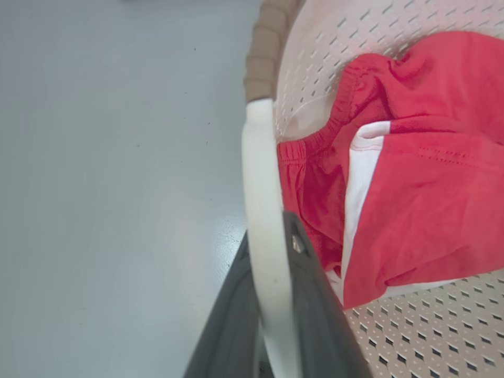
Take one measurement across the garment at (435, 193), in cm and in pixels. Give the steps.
Actual size ≈ 15.4 cm
Edges: (408, 50), (452, 278)
Apparent size = sqrt((452 - 408)^2 + (278 - 50)^2) = 232 px
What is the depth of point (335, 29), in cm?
13.4
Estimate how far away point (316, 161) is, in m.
0.196
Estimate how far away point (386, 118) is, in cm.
15.9
